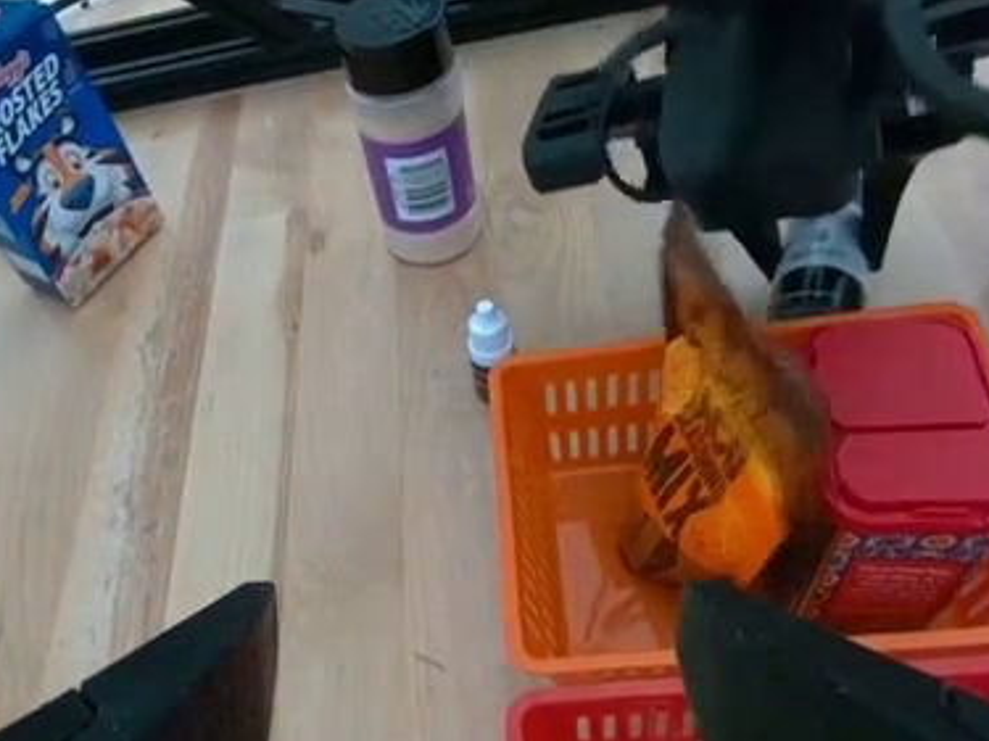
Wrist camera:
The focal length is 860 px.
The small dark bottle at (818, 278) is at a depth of 12.2 inches.
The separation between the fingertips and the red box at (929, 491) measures 6.1 inches.
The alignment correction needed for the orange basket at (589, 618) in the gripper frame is 2.2 inches to the right and 3.7 inches down.
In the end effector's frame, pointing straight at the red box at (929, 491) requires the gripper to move down.
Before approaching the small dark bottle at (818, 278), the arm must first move 5.6 inches to the right and 0.5 inches up.
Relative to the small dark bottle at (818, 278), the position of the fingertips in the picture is lower.
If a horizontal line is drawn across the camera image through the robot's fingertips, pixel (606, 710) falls below it.
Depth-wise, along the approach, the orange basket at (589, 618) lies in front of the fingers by 6.3 inches.
